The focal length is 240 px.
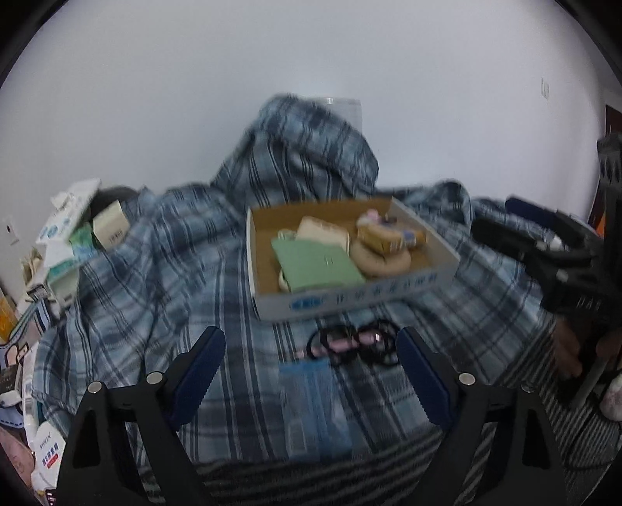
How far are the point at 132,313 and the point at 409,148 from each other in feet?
2.152

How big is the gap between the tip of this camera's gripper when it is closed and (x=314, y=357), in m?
0.083

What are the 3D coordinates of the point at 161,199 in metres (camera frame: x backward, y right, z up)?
(-0.309, -0.232, 0.098)

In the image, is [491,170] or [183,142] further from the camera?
[491,170]

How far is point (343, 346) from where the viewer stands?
0.202 meters

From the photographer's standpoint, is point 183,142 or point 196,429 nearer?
point 196,429

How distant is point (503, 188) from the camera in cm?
69.0

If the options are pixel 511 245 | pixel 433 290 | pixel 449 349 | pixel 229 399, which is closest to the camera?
pixel 511 245

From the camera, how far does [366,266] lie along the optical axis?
0.278m

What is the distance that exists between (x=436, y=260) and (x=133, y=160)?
592mm

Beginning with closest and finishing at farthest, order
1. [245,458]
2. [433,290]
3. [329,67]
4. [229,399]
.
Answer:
[245,458] → [229,399] → [433,290] → [329,67]

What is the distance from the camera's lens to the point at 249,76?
0.348m

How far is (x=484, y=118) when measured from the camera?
0.500 meters

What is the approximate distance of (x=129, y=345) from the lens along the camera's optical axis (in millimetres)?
172

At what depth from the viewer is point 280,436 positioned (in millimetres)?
140

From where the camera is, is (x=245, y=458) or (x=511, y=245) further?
(x=245, y=458)

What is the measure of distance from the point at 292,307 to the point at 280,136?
0.232 m

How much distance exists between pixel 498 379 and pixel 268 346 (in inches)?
8.62

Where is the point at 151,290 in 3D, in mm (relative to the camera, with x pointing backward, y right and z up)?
(-222, -177, -31)

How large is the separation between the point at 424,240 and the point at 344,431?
0.270 meters

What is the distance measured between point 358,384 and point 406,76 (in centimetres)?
61.6

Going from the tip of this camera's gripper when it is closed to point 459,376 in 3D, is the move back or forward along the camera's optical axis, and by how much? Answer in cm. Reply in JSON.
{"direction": "back", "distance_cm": 6.5}

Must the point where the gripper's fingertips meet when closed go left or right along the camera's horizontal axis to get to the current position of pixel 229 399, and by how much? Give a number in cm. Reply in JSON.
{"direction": "left", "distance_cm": 6.6}

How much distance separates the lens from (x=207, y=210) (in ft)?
1.136

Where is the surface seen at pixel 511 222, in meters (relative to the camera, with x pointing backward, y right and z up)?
(-0.322, 0.372, 0.074)

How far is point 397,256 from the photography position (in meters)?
0.290

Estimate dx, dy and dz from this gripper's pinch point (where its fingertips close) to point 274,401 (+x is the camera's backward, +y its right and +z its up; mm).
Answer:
(-33, -28, -74)
